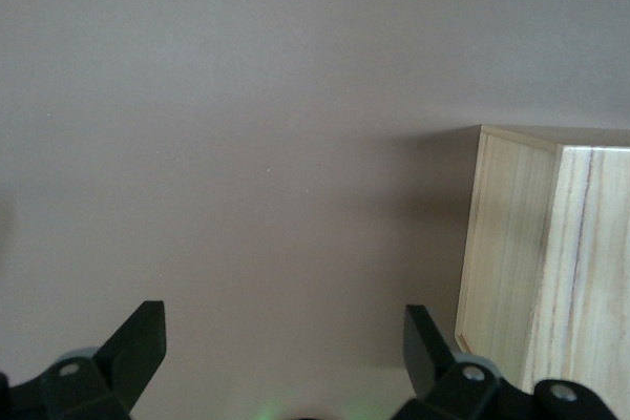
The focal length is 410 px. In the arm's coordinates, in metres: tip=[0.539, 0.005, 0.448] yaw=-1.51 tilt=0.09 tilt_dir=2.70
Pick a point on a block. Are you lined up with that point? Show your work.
Block: pixel (551, 295)
Going straight down, the gripper lands at: (317, 165)
Error right in the picture ≈ 0.244 m
Error up in the picture ≈ -0.108 m
Picture right, in the arm's axes = (cos(yaw), sin(yaw)) = (cos(-1.51), sin(-1.51)) = (0.061, -0.998)
Picture up, in the arm's axes = (-sin(yaw), cos(yaw)) = (0.998, 0.061)
Move = error right * picture right + error up * picture up = 0.244 * (0.061, -0.998) + (-0.108) * (0.998, 0.061) = (-0.093, -0.250) m
Goal = tip + move = (0.539, 0.005) + (-0.093, -0.250) = (0.446, -0.245) m
Distance to move = sqrt((-0.093)^2 + (-0.250)^2) = 0.267 m
Lined up (within 0.02 m)? 0.267 >= 0.02, so no
